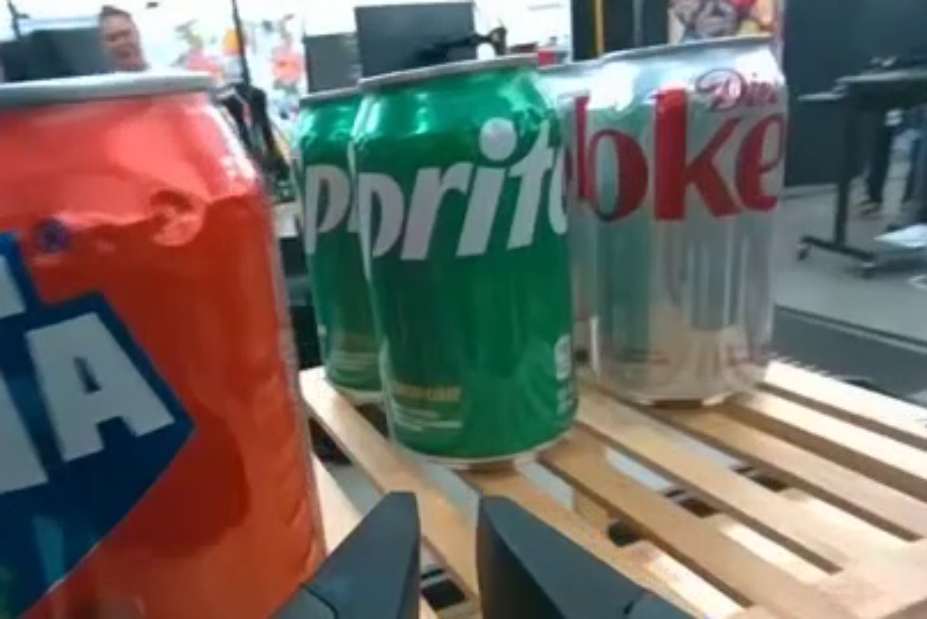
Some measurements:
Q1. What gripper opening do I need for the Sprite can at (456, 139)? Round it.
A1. roughly 0.06 meters

